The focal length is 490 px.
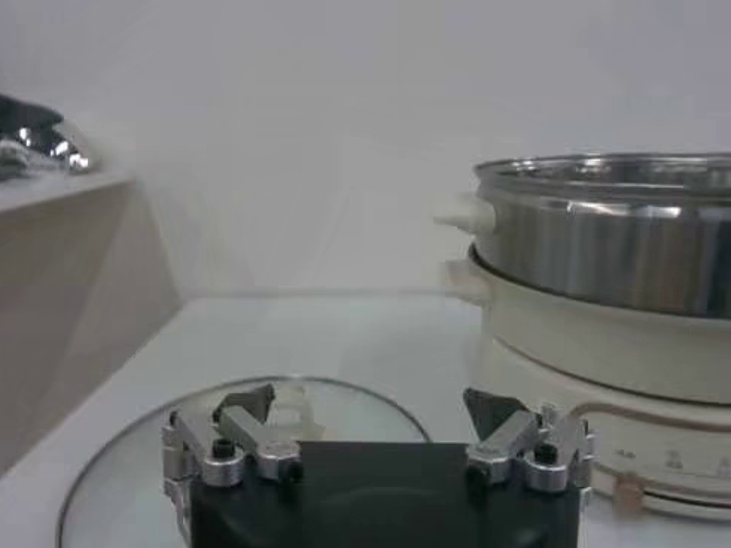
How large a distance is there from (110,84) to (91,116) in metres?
0.059

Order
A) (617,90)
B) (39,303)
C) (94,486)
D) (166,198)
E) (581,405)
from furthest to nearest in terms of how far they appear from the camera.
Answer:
(39,303)
(166,198)
(617,90)
(94,486)
(581,405)

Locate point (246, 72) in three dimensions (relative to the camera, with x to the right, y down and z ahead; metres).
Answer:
(-0.171, -0.288, 0.696)

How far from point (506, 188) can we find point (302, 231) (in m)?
0.453

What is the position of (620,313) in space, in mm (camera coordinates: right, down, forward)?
(149, 23, 290)

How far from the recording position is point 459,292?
0.396 m

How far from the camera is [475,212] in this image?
0.368 m

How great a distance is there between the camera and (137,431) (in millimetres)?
453

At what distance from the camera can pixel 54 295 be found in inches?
31.65

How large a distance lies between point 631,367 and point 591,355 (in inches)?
0.93

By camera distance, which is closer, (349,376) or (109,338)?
(349,376)

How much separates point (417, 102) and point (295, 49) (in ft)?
0.613

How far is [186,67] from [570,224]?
61.3 cm

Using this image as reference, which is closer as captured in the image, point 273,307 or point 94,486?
point 94,486

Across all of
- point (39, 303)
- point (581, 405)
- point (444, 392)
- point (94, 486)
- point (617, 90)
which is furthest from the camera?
point (39, 303)

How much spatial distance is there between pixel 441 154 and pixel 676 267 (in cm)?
47.8

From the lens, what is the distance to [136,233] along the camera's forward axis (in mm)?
765

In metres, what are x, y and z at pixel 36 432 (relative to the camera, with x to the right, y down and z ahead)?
(-0.617, 0.297, 0.891)

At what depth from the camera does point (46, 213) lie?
0.764 meters

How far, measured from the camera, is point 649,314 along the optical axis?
279 mm

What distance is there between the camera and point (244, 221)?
29.63 inches

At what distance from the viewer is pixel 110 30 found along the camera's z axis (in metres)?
0.690

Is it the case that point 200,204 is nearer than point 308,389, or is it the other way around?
point 308,389
